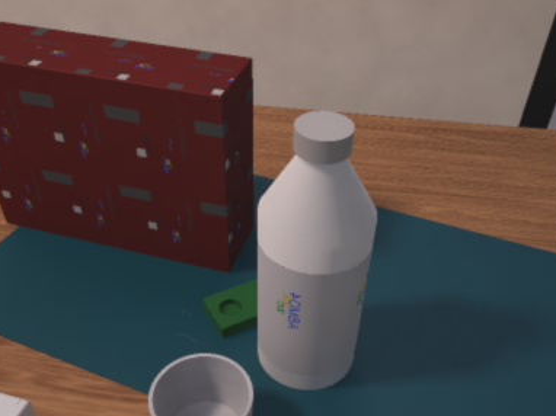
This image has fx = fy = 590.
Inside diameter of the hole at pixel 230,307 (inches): 0.7 inches
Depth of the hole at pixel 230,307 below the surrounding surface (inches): 0.2 inches
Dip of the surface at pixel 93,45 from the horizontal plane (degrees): 0 deg
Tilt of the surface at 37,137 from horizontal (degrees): 90 deg
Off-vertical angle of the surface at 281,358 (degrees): 0 deg
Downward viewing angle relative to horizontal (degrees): 37 deg
